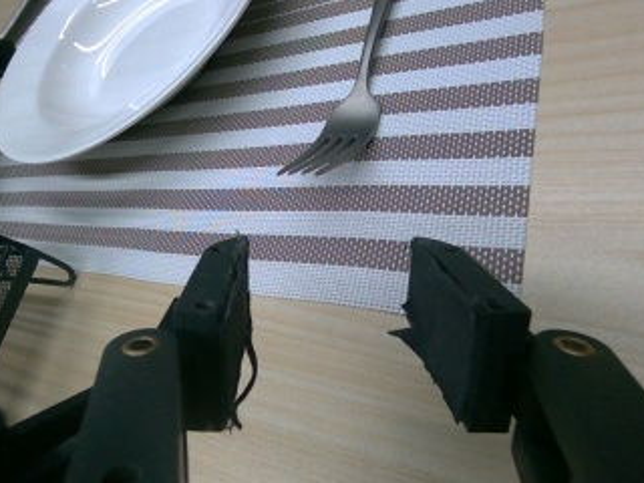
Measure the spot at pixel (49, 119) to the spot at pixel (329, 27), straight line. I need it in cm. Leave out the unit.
17.5
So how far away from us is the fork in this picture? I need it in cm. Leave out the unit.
18.9
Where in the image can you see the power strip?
not in the image
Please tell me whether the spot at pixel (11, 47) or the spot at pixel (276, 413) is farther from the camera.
spot at pixel (11, 47)
